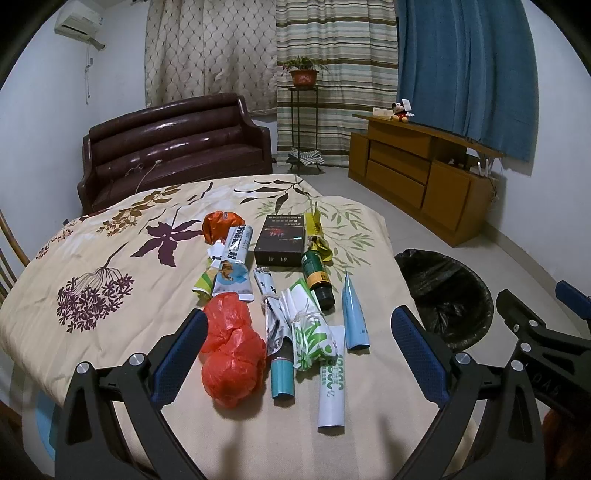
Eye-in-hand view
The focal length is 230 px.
Query: Would you say the spot at pixel <228, 278> or the black box at pixel <281, 239> is farther from the camera? Use a full sentence.
Result: Between the spot at pixel <228, 278> and the black box at pixel <281, 239>, the object deeper in the scene is the black box at pixel <281, 239>.
Query: depth of the brown sofa at pixel <173, 144>
Use a full sentence.
Result: Seen from the camera, the brown sofa at pixel <173, 144> lies at a depth of 1866 millimeters.
Query: Measure how far the light blue tube at pixel <353, 311> and the black box at pixel <281, 239> are from each other. Use a full sentence.
Result: distance from the light blue tube at pixel <353, 311> to the black box at pixel <281, 239> is roughly 127 millimeters
Query: What's the z-distance of the white tube at pixel <332, 392> from the camera? Use a full sentence.
Result: Relative to the camera, the white tube at pixel <332, 392> sits at a depth of 137 millimeters.
Query: Which is nearest the camera out of the green-white wrapper at pixel <311, 333> and the spot at pixel <233, 115>? Use a full sentence.
Result: Of the green-white wrapper at pixel <311, 333> and the spot at pixel <233, 115>, the lower depth value goes to the green-white wrapper at pixel <311, 333>.
Query: For this image, is the floral tablecloth at pixel <110, 266> less than 500 millimeters away from the camera?
Result: yes
Query: Less than 400 millimeters from the camera: is that where the light blue tube at pixel <353, 311> is?
Result: yes
